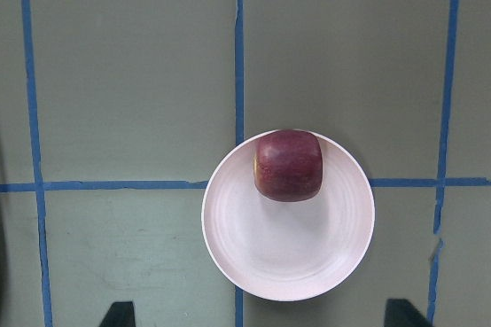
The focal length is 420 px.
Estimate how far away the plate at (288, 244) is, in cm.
48.1
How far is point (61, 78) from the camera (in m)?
0.477
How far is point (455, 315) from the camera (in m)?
0.519
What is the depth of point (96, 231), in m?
0.503
